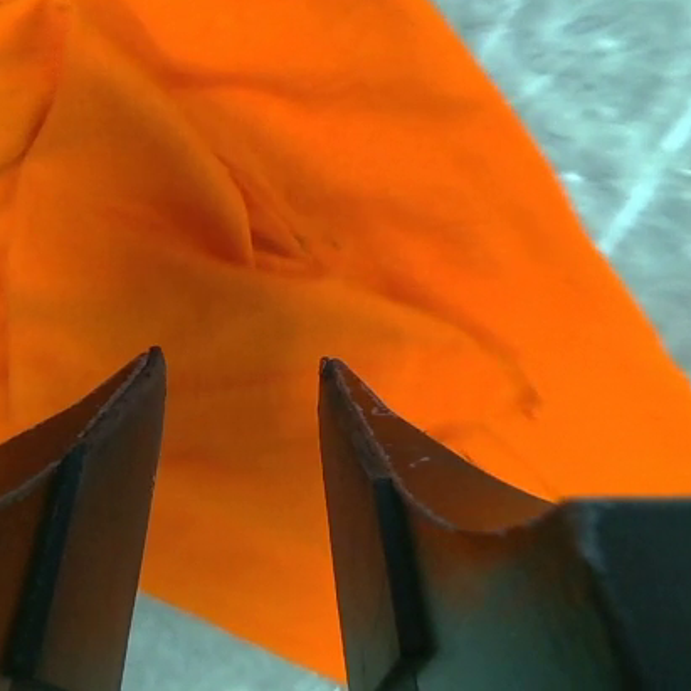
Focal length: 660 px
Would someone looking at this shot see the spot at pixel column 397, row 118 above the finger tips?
Yes.

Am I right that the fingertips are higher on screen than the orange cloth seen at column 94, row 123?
No.

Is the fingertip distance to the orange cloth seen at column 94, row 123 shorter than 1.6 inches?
No.

